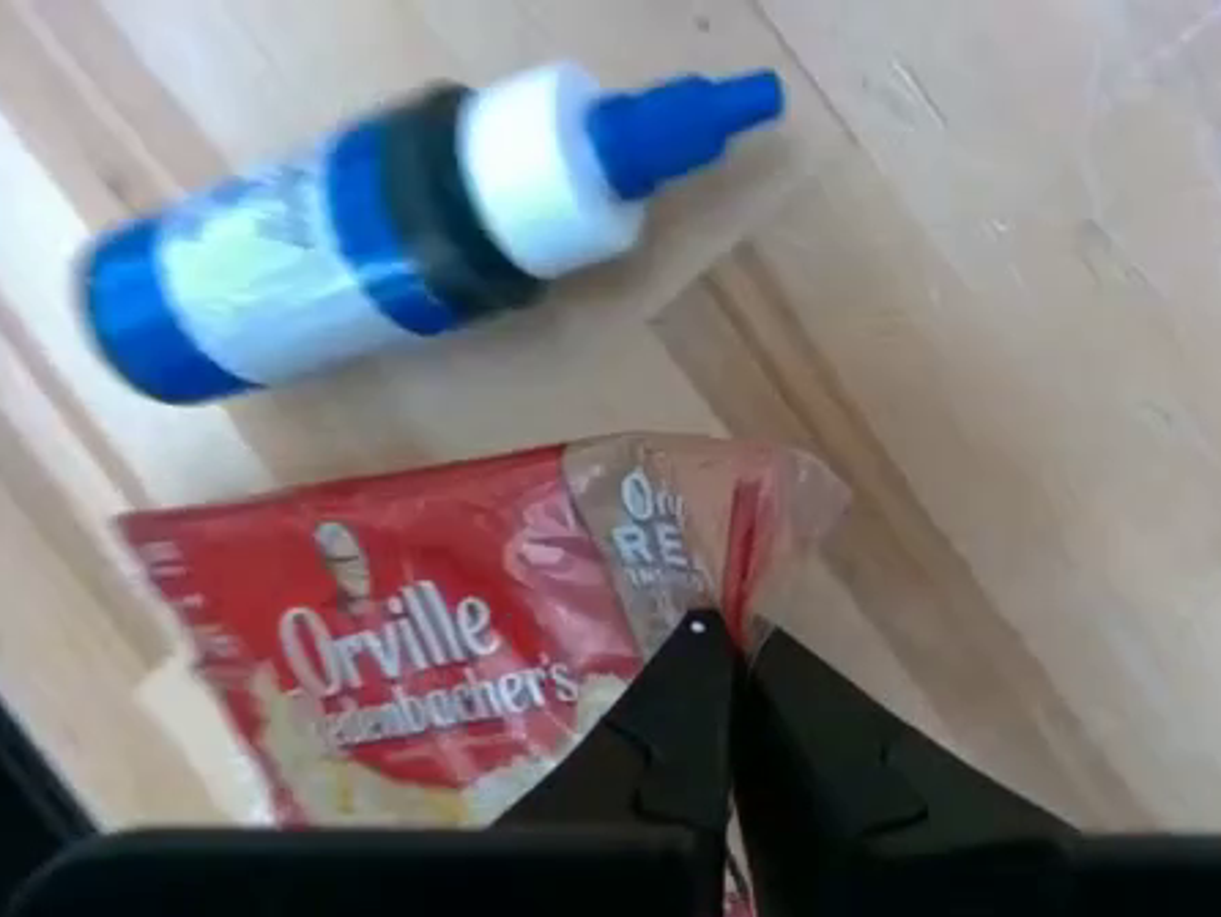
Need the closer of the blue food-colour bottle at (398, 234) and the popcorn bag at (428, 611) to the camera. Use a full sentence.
Comparing the blue food-colour bottle at (398, 234) with the popcorn bag at (428, 611), the nearer to the camera is the blue food-colour bottle.
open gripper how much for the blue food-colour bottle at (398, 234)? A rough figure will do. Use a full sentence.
Edge to edge, the blue food-colour bottle at (398, 234) spans 3 cm.
